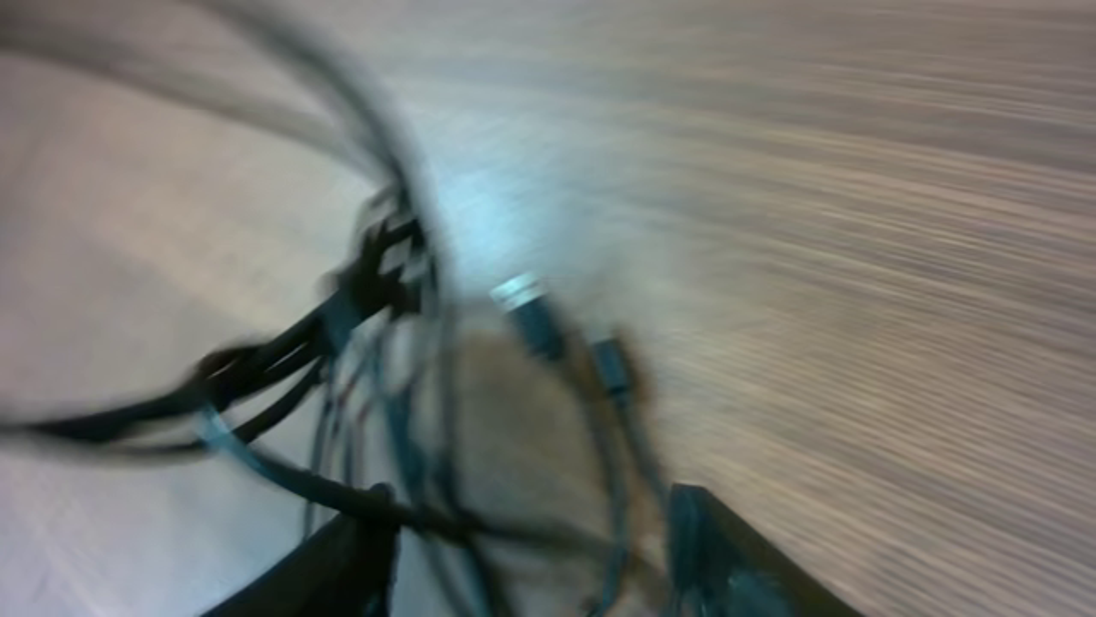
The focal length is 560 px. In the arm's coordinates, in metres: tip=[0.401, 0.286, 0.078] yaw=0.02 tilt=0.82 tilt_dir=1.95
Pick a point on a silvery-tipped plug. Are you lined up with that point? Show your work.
Silvery-tipped plug: at (521, 295)
Spot straight below the gripper: (643, 503)
Offset right in the image ≈ -0.043 m
Offset up in the image ≈ 0.074 m
Image right, in the arm's axes = (cos(yaw), sin(yaw)) = (cos(0.02), sin(0.02)) = (1.000, 0.020)
Image up, in the arm's axes = (-sin(yaw), cos(yaw)) = (-0.020, 1.000)
Move = offset right × image right + offset up × image up = -0.043 × (1.000, 0.020) + 0.074 × (-0.020, 1.000) = (-0.044, 0.073) m
Target = tip + move = (0.401, 0.286) + (-0.044, 0.073) = (0.357, 0.359) m
Distance to move = √((-0.044)² + 0.073²) = 0.085 m
Lined up (within 0.02 m)? 0.085 ≥ 0.02, so no
